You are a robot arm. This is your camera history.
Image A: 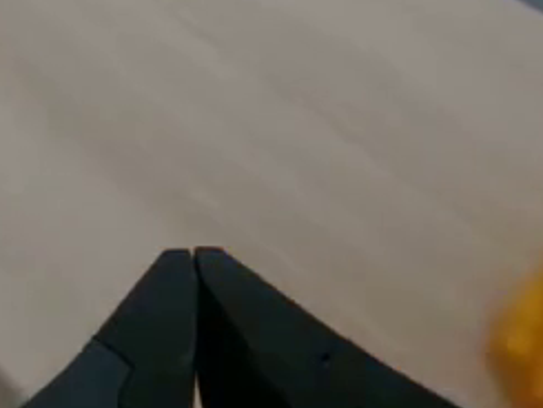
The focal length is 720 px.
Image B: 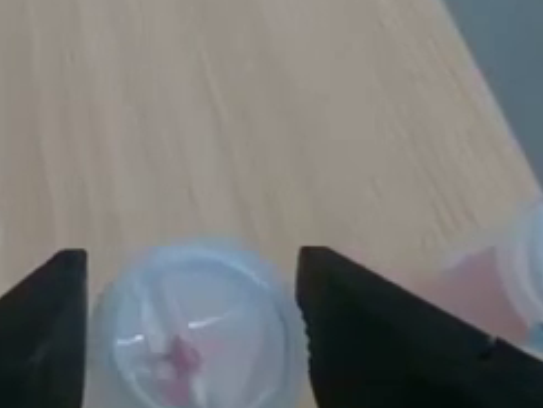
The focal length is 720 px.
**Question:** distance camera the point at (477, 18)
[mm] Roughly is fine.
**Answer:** 1517 millimeters

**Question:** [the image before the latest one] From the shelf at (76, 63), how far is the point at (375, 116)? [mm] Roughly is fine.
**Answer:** 87 millimeters

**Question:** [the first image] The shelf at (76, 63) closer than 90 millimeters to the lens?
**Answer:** no

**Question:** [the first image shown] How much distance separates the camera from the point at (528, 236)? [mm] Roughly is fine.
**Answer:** 197 millimeters

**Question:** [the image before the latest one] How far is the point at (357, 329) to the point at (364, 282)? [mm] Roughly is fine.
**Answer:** 12 millimeters

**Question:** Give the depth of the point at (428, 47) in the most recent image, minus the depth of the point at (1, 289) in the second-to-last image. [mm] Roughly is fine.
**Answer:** 58 millimeters

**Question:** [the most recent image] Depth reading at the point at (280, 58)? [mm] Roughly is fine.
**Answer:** 201 millimeters

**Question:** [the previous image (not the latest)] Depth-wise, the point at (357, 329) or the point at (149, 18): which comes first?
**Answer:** the point at (357, 329)

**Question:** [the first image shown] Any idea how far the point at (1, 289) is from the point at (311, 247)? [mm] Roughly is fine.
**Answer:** 76 millimeters

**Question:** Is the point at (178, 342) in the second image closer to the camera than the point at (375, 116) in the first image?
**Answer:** yes

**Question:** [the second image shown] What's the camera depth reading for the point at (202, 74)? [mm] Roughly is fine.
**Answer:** 191 millimeters

